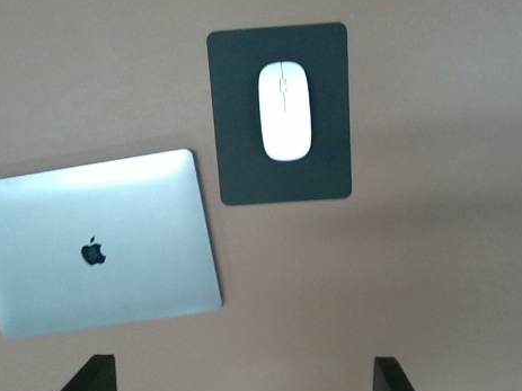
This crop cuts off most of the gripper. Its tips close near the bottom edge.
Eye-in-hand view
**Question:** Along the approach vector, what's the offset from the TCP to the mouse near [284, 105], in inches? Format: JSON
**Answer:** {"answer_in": 14.0}

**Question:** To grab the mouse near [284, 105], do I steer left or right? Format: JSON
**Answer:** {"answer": "right"}

